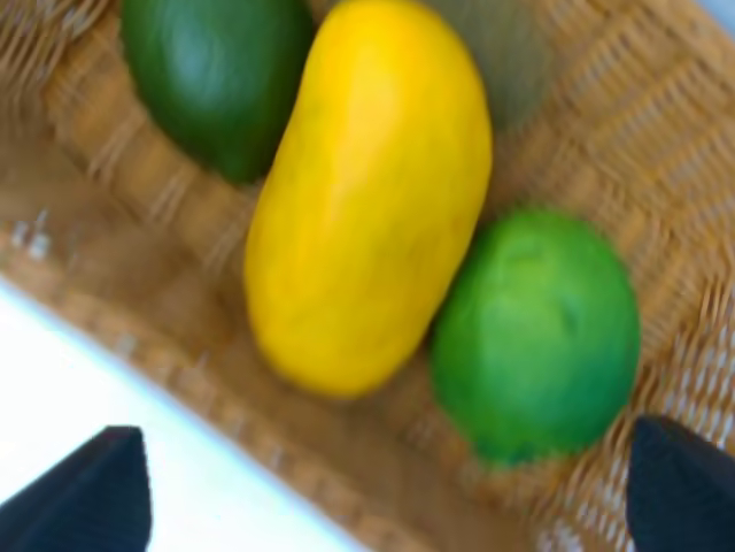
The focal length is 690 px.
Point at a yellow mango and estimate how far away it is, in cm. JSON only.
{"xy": [368, 196], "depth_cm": 18.4}
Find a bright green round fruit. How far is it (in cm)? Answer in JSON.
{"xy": [539, 334], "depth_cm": 20.4}
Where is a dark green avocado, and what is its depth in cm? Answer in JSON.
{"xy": [219, 75], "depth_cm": 19.4}
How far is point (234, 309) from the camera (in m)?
0.23
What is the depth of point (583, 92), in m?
0.25
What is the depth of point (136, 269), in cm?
20.7
